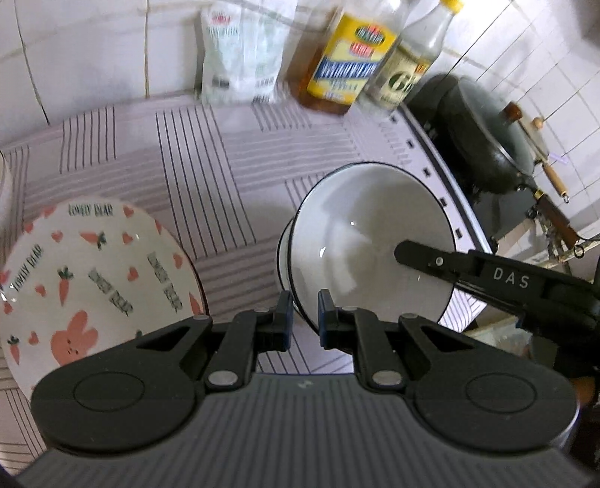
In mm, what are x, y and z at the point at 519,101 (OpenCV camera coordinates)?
(851, -531, 748)

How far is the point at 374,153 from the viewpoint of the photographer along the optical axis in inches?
15.48

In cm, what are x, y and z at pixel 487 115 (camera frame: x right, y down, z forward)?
(35.6, -23.4, 41.4)

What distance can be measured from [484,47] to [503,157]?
312 millimetres

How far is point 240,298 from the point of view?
250mm

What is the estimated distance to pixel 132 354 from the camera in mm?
63

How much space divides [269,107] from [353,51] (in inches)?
5.35

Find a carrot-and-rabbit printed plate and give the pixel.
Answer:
(93,277)

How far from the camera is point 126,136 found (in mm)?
262

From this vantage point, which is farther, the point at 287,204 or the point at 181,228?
the point at 287,204

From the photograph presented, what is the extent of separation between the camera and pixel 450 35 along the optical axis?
378 millimetres

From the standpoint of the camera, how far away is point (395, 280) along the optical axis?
19.7 cm

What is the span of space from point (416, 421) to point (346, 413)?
15 millimetres

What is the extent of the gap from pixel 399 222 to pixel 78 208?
26.5 centimetres

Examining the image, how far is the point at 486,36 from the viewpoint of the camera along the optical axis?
395mm

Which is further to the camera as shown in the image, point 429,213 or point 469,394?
point 429,213

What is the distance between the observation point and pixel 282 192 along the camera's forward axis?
310 mm

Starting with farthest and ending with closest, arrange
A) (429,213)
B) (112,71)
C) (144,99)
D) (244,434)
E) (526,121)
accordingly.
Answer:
(526,121) → (144,99) → (112,71) → (429,213) → (244,434)
